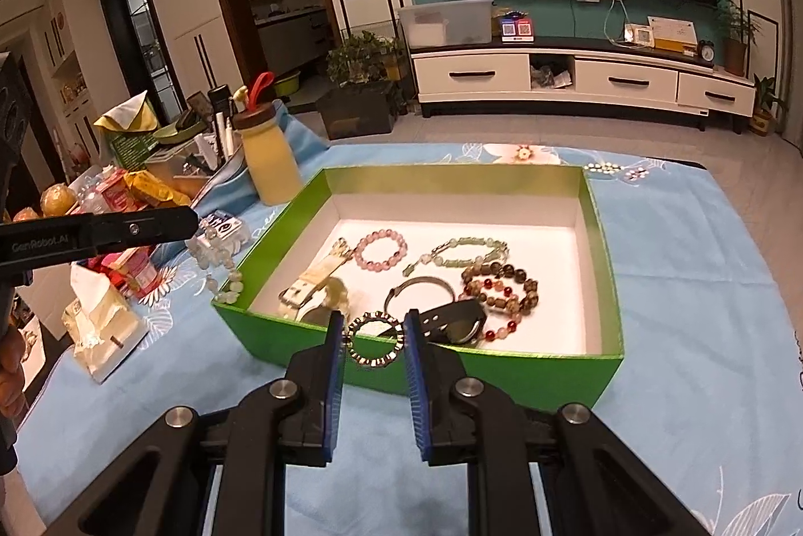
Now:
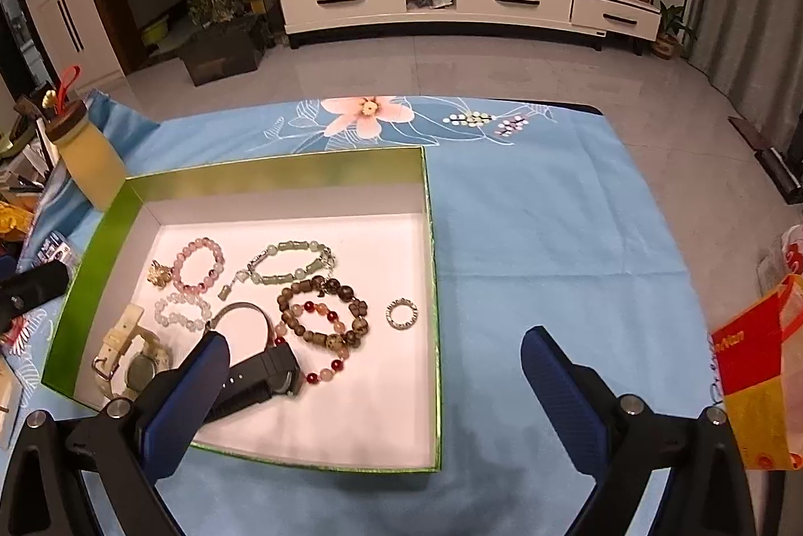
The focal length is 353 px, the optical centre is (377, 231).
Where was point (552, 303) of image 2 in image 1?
[674, 295]
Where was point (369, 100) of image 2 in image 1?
[523, 147]
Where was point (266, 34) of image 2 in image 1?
[399, 100]
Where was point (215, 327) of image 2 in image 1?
[399, 293]
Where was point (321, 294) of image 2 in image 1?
[497, 277]
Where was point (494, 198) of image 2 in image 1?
[627, 222]
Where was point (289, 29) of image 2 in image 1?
[423, 98]
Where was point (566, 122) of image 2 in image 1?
[677, 173]
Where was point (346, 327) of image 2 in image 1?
[521, 297]
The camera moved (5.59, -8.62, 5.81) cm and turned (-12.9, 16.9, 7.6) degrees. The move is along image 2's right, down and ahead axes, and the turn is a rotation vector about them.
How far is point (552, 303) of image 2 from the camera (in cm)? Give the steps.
Match in image 1: (674, 295)
Lens distortion: too large to triangulate
Depth ~ 23.7 cm
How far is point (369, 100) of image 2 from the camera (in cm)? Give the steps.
Match in image 1: (523, 147)
Lens distortion: too large to triangulate
Depth ~ 40.6 cm
